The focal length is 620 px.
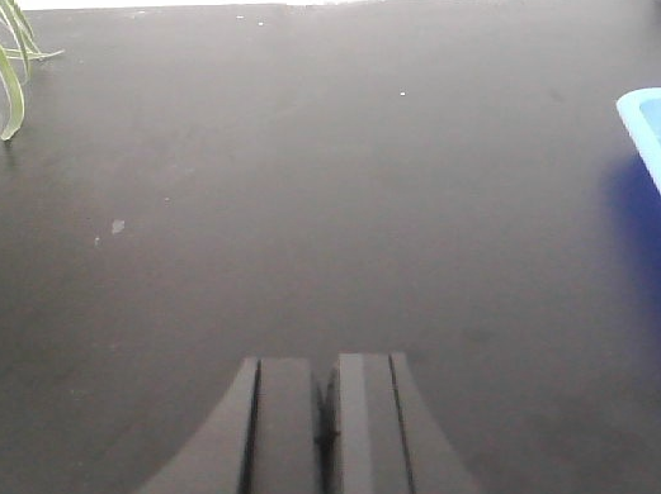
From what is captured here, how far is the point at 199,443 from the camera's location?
3.48 inches

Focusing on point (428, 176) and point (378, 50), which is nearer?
point (428, 176)

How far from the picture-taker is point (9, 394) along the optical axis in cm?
28.8

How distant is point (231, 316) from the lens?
1.064ft

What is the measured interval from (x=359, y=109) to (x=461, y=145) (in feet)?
0.328

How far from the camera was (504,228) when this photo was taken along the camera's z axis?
1.232ft

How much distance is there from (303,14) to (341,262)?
0.473 metres

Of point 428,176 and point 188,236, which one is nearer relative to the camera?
point 188,236

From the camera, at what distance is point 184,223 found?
0.394 metres

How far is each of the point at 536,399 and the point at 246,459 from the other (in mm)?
216

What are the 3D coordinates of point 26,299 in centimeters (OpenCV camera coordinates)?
(-16.6, 2.9, 34.2)

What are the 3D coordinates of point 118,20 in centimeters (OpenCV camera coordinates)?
(-25.1, -26.9, 73.9)

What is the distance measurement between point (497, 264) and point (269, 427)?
0.274m

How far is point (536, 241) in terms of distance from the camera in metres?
0.364

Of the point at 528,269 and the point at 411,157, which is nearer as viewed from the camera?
the point at 528,269

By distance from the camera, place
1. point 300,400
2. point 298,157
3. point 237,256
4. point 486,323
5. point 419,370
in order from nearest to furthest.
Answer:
1. point 300,400
2. point 419,370
3. point 486,323
4. point 237,256
5. point 298,157

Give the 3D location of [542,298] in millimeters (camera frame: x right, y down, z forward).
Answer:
(109, 27, 325)

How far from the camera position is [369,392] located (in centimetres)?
10.0

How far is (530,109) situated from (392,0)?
0.334 m

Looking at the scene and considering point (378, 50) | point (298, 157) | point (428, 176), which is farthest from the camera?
point (378, 50)

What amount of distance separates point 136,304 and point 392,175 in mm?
194

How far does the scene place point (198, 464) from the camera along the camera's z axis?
8.3 centimetres

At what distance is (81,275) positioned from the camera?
0.356 m
